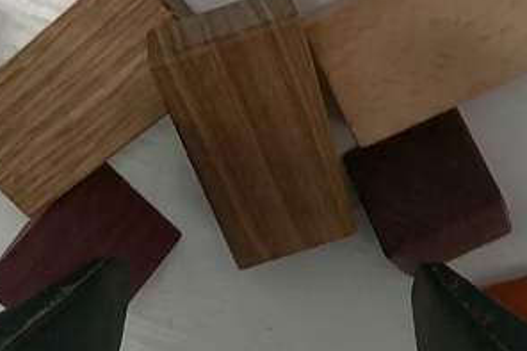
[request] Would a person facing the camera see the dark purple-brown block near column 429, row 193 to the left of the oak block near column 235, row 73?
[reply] Yes.
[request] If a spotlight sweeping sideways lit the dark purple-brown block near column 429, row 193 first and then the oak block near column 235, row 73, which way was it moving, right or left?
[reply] Left.
